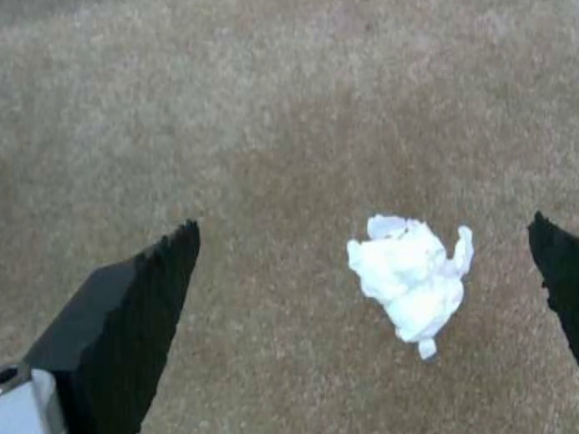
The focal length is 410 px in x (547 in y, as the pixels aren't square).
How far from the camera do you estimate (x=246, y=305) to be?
260 millimetres

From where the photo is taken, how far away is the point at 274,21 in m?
0.375

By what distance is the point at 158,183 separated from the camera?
311 millimetres

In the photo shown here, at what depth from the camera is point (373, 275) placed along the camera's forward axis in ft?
0.680

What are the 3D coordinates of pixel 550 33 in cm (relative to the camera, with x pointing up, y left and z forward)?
(11.7, -22.1, 32.7)

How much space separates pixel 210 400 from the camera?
238 millimetres

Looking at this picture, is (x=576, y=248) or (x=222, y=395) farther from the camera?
(x=222, y=395)

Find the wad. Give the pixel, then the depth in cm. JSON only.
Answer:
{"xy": [413, 283], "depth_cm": 20.5}

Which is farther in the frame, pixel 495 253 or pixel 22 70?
pixel 22 70

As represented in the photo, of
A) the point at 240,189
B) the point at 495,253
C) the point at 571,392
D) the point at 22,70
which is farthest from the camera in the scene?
the point at 22,70

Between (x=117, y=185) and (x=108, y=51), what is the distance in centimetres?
12.2

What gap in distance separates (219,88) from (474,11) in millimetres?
229

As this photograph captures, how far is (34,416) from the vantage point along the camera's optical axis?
0.218ft

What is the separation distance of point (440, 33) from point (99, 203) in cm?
29.1

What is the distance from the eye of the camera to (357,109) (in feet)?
1.043

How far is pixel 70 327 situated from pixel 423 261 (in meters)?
0.159

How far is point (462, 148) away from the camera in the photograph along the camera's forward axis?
289 millimetres

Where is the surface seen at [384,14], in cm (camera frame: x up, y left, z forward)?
(13.6, -8.6, 36.1)
